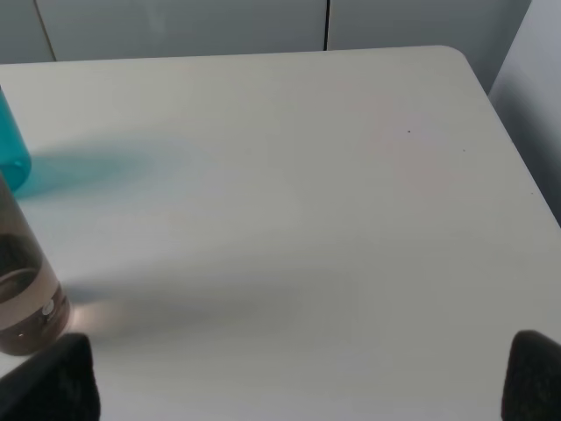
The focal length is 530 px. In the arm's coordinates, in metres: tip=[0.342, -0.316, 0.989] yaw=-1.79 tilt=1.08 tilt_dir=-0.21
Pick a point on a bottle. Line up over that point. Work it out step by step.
Bottle: at (22, 290)
Where the gripper would land: below the picture
Offset right in the picture ≈ -0.164 m
Offset up in the picture ≈ 0.128 m
Picture right, in the arm's axes = (cos(yaw), sin(yaw)) = (cos(-1.79), sin(-1.79)) = (-0.217, -0.976)
Picture up, in the arm's axes = (-sin(yaw), cos(yaw)) = (0.976, -0.217)
Move = offset right * picture right + offset up * picture up = -0.164 * (-0.217, -0.976) + 0.128 * (0.976, -0.217) = (0.161, 0.132) m
Goal = tip + move = (0.342, -0.316) + (0.161, 0.132) = (0.503, -0.184) m
Distance to move = sqrt(0.161^2 + 0.132^2) = 0.208 m
Lined up to begin with (within 0.02 m)? 0.208 >= 0.02, so no
